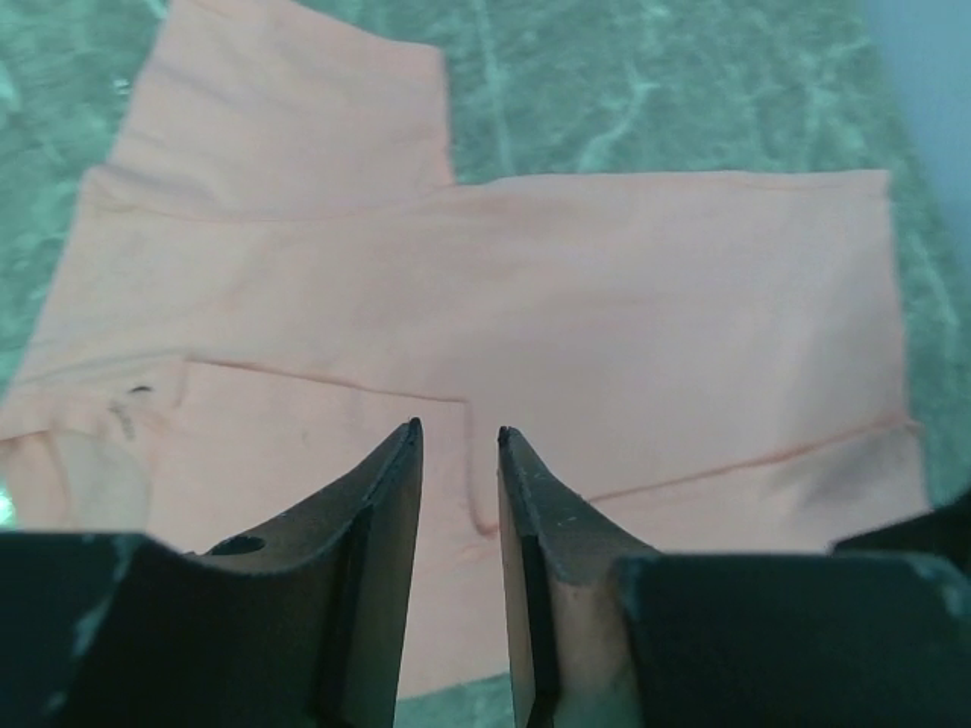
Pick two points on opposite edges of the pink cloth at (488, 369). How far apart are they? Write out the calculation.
Actual span ≈ 35.2 cm
Edge pixels: (403, 665), (545, 176)
Span in the image = √((545 − 403)² + (665 − 176)²) = 509 px
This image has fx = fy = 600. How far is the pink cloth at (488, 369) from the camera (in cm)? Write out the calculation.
Depth = focal length × actual span ÷ span in the image = 600 × 35.2 ÷ 509 = 41.5 cm
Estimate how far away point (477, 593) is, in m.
0.400
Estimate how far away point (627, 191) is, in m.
0.454
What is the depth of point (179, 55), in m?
0.370
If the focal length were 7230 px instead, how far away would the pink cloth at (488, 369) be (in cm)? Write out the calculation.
Depth = focal length × actual span ÷ span in the image = 7230 × 35.2 ÷ 509 = 500.0 cm
